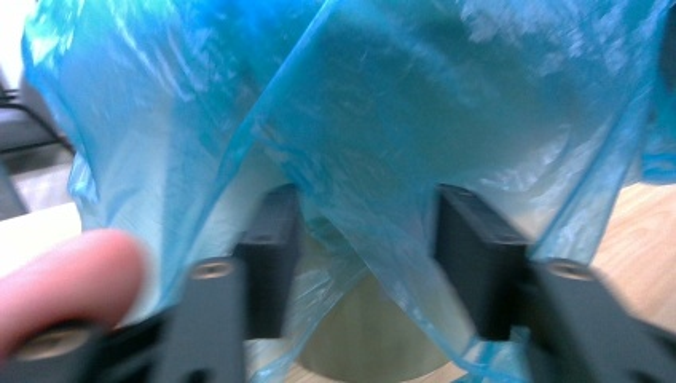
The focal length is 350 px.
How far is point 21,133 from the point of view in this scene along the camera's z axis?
2.514m

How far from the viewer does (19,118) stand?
8.195 ft

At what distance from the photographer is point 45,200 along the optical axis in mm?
2126

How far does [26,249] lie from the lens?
0.373 m

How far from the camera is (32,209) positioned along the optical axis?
6.612 ft

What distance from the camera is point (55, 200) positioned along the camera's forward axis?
2117 millimetres

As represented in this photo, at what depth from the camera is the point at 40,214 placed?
1.464 ft
